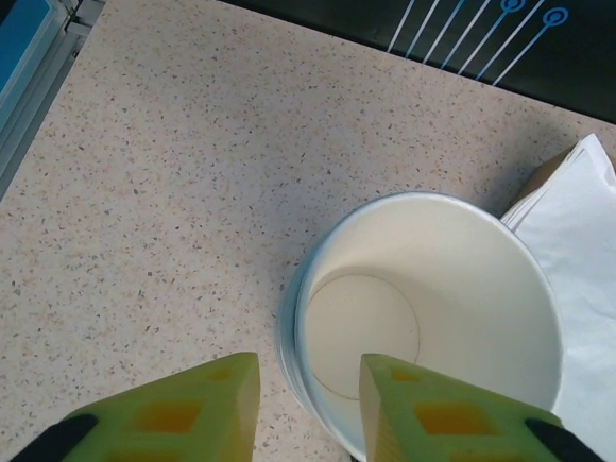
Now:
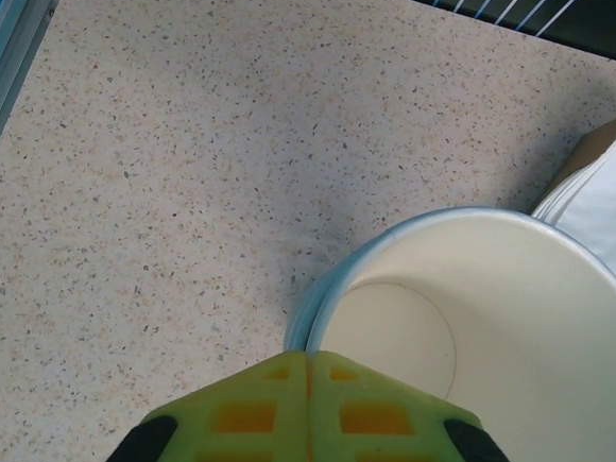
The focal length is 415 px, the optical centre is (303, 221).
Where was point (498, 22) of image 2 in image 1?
[460, 73]
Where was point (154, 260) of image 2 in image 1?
[157, 267]
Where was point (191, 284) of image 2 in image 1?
[190, 289]
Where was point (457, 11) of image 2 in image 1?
[425, 62]
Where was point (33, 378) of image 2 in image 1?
[41, 372]
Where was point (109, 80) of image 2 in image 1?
[124, 110]
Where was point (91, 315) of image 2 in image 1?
[98, 316]
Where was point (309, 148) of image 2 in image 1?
[298, 173]
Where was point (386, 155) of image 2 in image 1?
[364, 181]
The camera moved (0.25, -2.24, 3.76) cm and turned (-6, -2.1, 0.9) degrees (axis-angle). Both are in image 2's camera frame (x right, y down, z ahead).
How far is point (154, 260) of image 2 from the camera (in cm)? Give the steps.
Match in image 1: (157, 267)
Lens distortion: small
Without the rotation = (157, 267) rotated by (6, 2.1, -0.9) degrees = (175, 225)
Parallax in y = 225 - 260 = -35 px
Pixels from centre = 225 - 221 = 4 px
Depth = (focal length * move down - pixels from centre * move ahead) / parallax = (415 * (-2.24) - 4 * 3.76) / (-35) = (-929.6 - 15.04) / (-35) = -944.64 / (-35) = 27.0 cm
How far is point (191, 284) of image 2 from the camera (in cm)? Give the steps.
Match in image 1: (190, 289)
Lens distortion: small
Without the rotation = (190, 289) rotated by (6, 2.1, -0.9) degrees = (208, 246)
Parallax in y = 246 - 284 = -38 px
Pixels from centre = 246 - 221 = 25 px
Depth = (focal length * move down - pixels from centre * move ahead) / parallax = (415 * (-2.24) - 25 * 3.76) / (-38) = (-929.6 - 94) / (-38) = -1023.6 / (-38) = 26.9 cm
